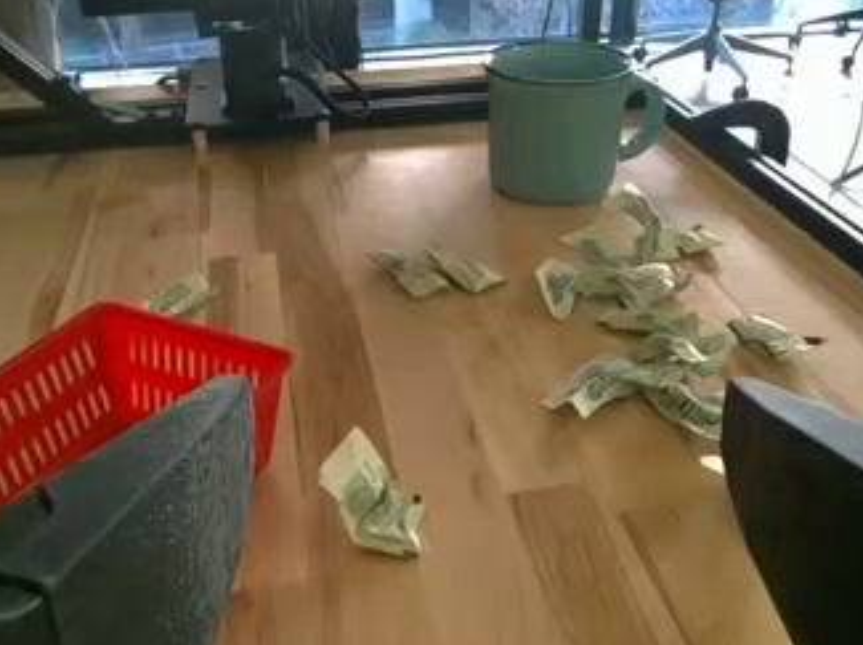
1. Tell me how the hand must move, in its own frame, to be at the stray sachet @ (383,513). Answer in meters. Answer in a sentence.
Measured from the fingertips in the end effector's frame, the stray sachet @ (383,513) lies 0.025 m to the left, 0.178 m down and 0.219 m forward.
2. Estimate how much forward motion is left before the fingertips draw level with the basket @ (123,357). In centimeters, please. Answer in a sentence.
Projected onto the approach axis, the distance from the fingertips to the basket @ (123,357) comes to 27.9 cm.
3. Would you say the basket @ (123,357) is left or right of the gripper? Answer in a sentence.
Relative to my fingers, the basket @ (123,357) is on my left.
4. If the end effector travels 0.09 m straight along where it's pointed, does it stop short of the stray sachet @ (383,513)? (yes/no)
yes
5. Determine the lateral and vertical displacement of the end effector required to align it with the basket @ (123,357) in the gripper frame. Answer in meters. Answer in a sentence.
The in-plane displacement from the gripper axis to the basket @ (123,357) amounts to 0.152 m to the left and 0.133 m down.
